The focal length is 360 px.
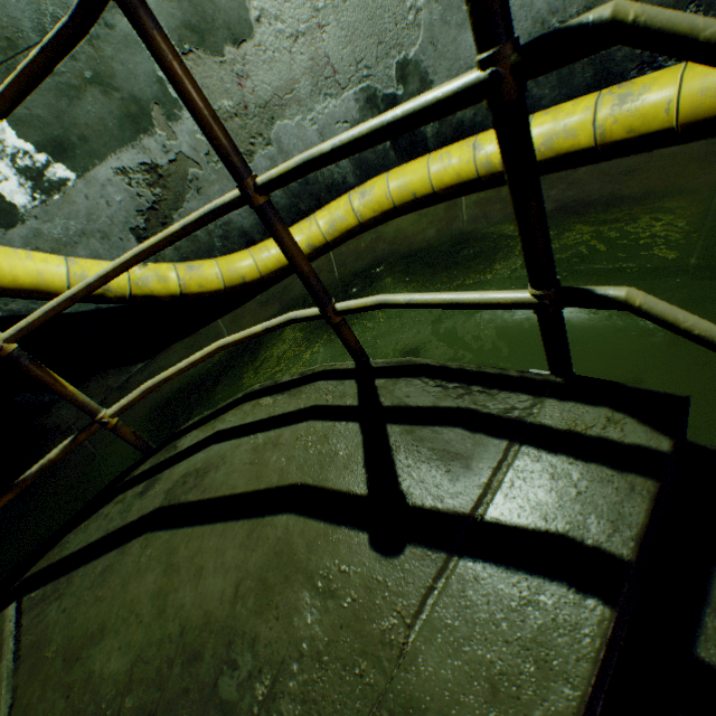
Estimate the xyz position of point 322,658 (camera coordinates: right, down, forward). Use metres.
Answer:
(-0.07, 0.63, 0.75)

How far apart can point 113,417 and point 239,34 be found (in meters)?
3.80

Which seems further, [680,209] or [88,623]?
[680,209]

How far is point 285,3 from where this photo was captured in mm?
3242

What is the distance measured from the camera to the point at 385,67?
135 inches

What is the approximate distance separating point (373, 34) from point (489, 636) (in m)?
4.35

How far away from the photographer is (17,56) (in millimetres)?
3111

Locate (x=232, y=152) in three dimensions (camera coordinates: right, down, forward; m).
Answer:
(-0.34, -0.56, 0.98)

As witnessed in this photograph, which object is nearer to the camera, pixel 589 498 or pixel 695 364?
pixel 589 498

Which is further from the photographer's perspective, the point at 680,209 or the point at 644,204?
the point at 644,204

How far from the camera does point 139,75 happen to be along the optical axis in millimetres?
3479

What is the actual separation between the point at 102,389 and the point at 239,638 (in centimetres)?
433

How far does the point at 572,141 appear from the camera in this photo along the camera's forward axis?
112 inches

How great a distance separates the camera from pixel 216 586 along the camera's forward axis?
1001 mm

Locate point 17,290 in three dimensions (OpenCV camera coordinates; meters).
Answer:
(-2.85, -0.57, 2.99)

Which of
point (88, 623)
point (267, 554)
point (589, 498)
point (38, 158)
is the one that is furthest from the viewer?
point (38, 158)

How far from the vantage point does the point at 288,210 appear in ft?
14.5

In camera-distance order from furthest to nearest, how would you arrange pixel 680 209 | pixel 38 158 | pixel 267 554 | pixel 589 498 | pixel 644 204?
pixel 38 158, pixel 644 204, pixel 680 209, pixel 267 554, pixel 589 498

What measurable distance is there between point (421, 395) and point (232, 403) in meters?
0.96

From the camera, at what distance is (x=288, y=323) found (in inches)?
56.0

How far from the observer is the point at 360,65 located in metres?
3.46

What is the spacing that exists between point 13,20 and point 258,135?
6.75ft

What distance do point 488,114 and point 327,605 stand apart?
4.09 m
